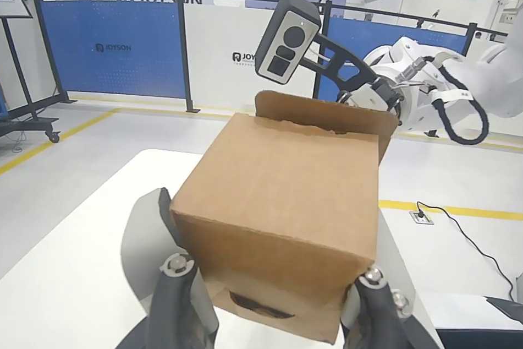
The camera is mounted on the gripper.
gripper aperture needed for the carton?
Roughly 0.075 m.
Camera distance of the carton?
Roughly 0.102 m.
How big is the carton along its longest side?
Roughly 0.114 m.
